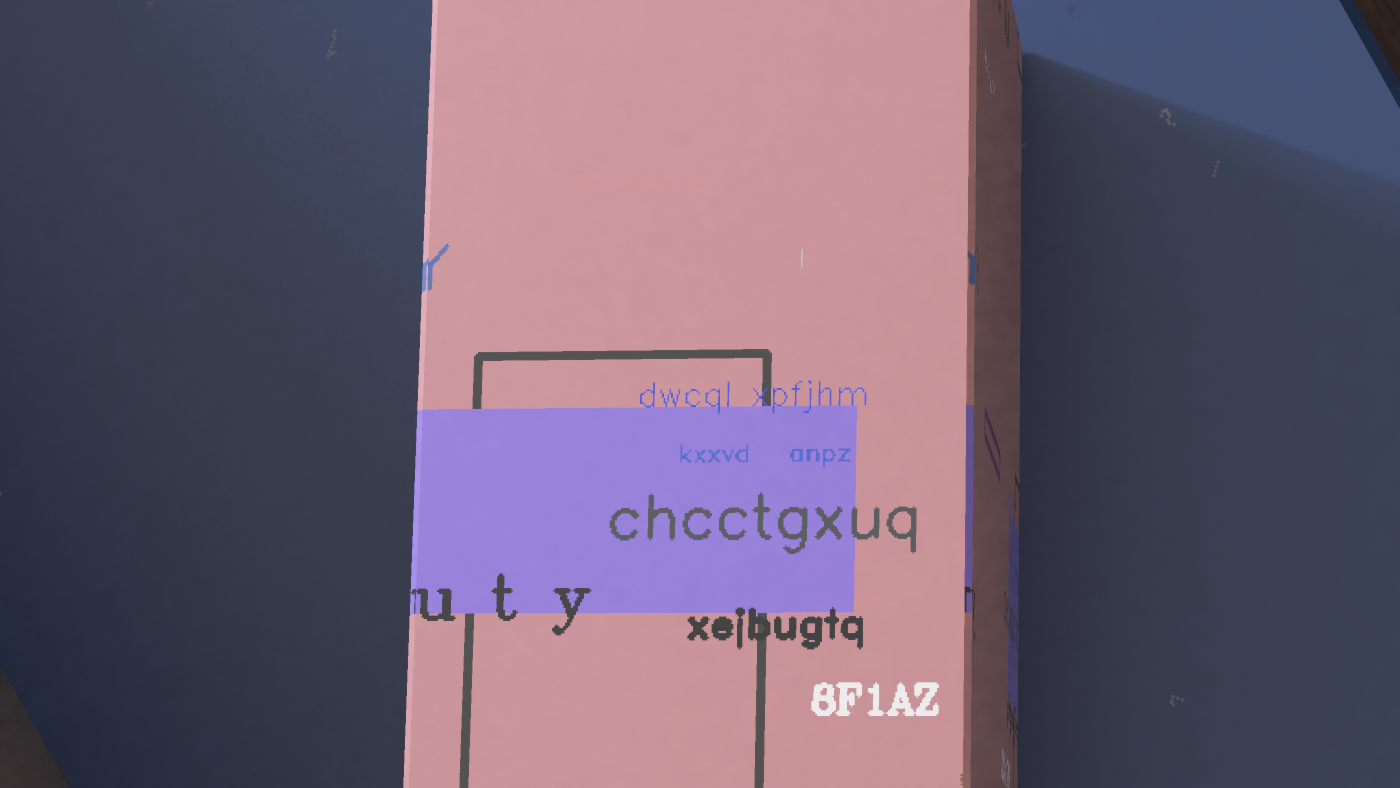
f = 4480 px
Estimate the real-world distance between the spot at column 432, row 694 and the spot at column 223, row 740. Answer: 8.9 cm
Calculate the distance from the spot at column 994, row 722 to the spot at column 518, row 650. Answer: 6.3 cm
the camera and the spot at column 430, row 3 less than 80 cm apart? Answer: Yep
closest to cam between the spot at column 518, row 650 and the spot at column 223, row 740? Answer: The spot at column 518, row 650
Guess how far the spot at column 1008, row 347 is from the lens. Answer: 57.0 cm
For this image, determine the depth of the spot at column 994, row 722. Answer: 54.0 cm
